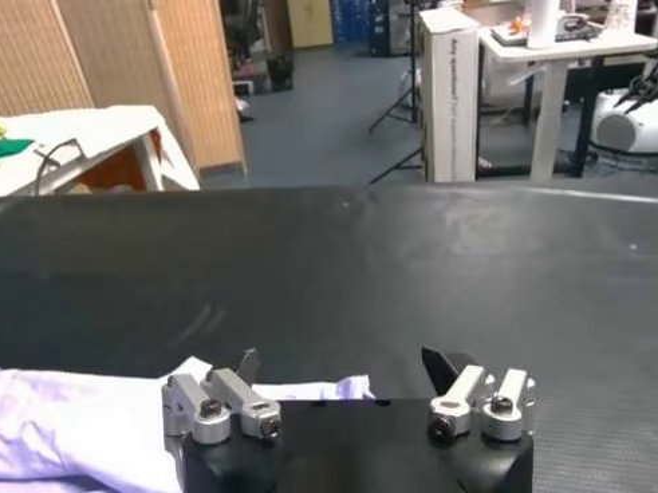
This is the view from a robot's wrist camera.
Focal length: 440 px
**Which is the more distant of pixel <0, 308> and pixel <152, 87>?**
pixel <152, 87>

**Which is the more distant of pixel <172, 268> and pixel <42, 35>?**
pixel <42, 35>

**Which is the more distant of pixel <390, 85> and pixel <588, 160>?**
pixel <390, 85>

